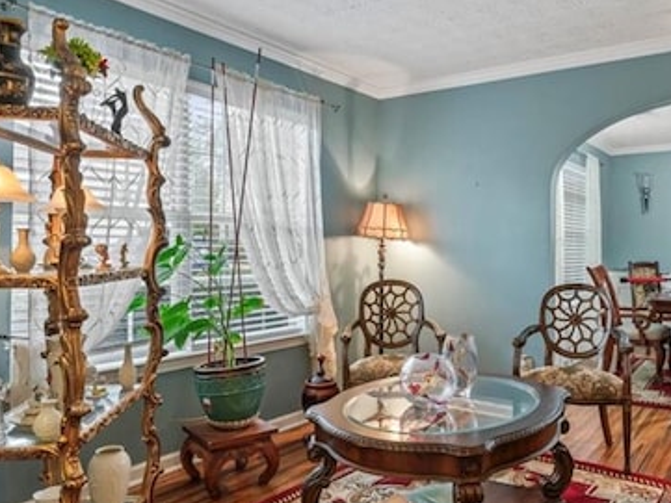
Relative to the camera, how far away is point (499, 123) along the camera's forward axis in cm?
417

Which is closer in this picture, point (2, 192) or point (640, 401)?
point (2, 192)

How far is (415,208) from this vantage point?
4614mm

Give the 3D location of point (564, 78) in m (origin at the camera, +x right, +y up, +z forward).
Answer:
(1.67, 1.26, 3.85)

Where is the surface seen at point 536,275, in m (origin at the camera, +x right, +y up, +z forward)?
(1.50, -0.18, 4.01)

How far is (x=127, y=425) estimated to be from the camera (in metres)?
3.14

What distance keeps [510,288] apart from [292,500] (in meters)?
2.20

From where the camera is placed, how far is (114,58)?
9.83ft

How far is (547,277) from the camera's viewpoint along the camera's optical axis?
3.96 m

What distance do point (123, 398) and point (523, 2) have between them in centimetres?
282

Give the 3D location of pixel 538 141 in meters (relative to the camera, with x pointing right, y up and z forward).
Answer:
(1.52, 0.82, 3.98)

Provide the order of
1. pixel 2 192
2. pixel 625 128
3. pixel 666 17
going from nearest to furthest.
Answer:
1. pixel 2 192
2. pixel 666 17
3. pixel 625 128

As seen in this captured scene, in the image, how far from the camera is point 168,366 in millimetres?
3333

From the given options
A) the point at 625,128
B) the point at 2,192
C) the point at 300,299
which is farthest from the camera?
the point at 625,128

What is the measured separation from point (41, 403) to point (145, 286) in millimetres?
793

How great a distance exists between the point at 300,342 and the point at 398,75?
2.21m

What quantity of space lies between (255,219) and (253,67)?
1031 millimetres

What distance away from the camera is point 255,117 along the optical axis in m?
3.67

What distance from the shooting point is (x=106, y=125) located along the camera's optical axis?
2.95 metres

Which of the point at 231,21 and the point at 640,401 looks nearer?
the point at 231,21

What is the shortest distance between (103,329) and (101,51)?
54.6 inches

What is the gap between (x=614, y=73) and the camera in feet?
11.9

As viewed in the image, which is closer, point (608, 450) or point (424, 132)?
point (608, 450)
